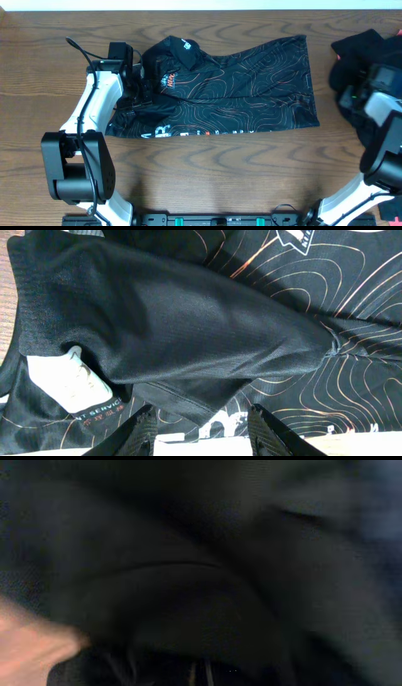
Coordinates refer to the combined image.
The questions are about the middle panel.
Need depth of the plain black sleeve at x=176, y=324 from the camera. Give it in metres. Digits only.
0.120
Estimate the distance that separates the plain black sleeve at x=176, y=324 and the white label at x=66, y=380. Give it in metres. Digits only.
0.064
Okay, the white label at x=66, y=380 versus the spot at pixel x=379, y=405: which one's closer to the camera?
white label at x=66, y=380
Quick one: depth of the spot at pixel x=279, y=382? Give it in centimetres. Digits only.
18.7
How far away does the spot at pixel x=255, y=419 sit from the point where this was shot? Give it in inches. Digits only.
3.4
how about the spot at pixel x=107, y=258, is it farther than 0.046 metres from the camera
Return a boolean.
True
